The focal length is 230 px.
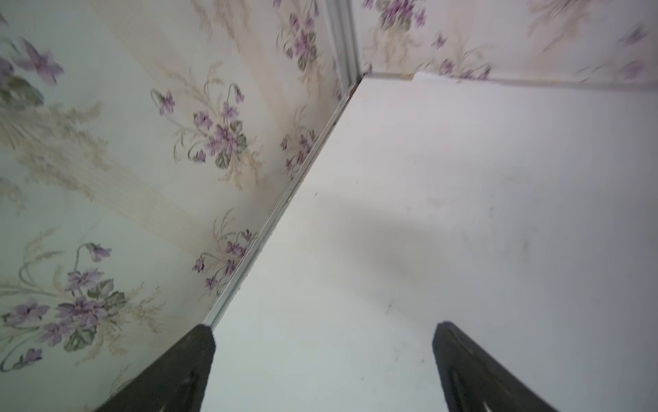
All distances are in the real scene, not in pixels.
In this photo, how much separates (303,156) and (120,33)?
0.285 metres

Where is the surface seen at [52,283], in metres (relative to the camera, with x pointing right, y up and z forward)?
(-0.238, -0.066, 0.200)

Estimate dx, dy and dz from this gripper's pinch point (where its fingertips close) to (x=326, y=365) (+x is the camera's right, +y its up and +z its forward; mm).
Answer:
(2, -115, 157)

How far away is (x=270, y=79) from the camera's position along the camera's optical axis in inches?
13.63

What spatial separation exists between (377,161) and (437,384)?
0.276 metres

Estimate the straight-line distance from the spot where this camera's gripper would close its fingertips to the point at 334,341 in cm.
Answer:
19.2

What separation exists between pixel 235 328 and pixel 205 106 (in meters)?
0.267

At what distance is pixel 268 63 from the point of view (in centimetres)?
33.5

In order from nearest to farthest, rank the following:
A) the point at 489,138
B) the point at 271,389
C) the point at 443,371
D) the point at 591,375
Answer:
the point at 443,371, the point at 591,375, the point at 271,389, the point at 489,138

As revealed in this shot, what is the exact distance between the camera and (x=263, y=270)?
34.0 cm

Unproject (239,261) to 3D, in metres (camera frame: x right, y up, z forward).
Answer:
(-0.140, -0.088, 0.373)

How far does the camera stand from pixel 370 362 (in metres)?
0.241

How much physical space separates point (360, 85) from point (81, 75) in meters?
0.446

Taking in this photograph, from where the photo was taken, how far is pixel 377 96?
0.469 meters

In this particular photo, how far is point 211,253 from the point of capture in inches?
12.87

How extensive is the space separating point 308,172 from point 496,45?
0.362m

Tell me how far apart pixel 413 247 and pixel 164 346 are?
0.341 metres

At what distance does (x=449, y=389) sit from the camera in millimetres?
86

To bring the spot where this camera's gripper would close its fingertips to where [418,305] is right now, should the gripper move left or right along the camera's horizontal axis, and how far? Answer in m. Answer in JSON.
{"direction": "right", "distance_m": 0.102}

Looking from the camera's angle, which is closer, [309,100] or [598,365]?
[598,365]

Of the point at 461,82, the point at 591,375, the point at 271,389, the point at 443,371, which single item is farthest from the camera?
the point at 461,82

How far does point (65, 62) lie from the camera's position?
177 millimetres

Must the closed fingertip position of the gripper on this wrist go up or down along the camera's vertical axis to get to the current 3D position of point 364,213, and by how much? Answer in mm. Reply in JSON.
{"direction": "up", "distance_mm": 37}

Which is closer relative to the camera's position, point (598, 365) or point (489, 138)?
point (598, 365)

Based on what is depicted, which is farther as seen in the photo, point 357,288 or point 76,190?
point 357,288

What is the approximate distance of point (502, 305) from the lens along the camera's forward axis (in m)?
0.233

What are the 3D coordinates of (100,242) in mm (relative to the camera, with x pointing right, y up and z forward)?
(-216, -35, 221)
